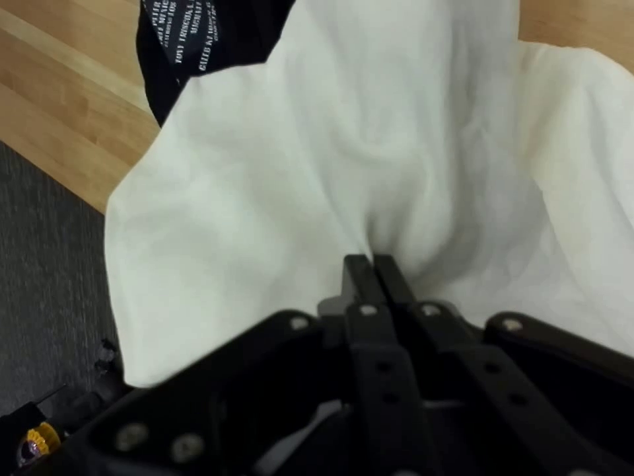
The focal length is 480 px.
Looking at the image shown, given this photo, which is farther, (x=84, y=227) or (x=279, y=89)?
(x=84, y=227)

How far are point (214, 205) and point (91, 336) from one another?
295.5cm

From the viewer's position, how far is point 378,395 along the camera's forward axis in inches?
3.48

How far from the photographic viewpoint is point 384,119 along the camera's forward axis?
0.593ft

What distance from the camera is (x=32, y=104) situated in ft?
2.159

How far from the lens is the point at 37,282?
2905 millimetres

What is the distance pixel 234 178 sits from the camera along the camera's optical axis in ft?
0.619

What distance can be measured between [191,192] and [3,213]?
3.260 meters

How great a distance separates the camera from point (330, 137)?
0.185m

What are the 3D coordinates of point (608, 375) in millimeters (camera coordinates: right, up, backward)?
(61, -29, -105)

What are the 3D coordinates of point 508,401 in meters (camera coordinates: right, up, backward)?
(0.034, -0.029, -0.089)

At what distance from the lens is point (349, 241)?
0.172 metres

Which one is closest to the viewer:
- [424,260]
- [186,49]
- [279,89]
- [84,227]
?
[424,260]

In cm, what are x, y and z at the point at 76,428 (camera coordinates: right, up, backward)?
(-120.0, -94.8, -234.3)

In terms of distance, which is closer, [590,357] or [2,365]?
[590,357]

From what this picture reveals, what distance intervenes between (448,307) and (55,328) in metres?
3.376

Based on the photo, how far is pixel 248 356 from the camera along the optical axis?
0.104 m

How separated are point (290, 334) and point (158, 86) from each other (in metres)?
0.449

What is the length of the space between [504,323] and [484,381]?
0.033 meters

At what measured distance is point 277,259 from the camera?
177 millimetres

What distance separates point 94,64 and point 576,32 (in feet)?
1.655

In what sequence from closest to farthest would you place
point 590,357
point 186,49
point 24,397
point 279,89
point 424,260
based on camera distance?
point 590,357 → point 424,260 → point 279,89 → point 186,49 → point 24,397

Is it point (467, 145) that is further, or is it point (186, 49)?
point (186, 49)
